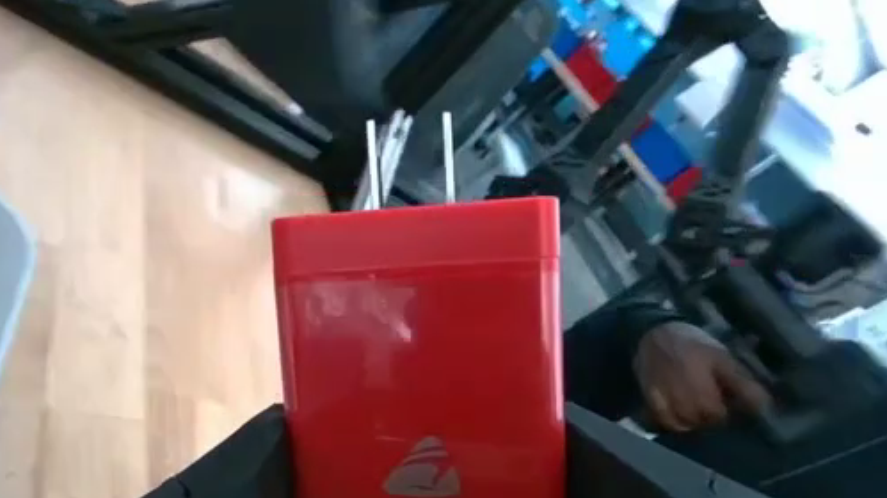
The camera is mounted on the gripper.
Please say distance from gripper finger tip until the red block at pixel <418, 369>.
0.8 in
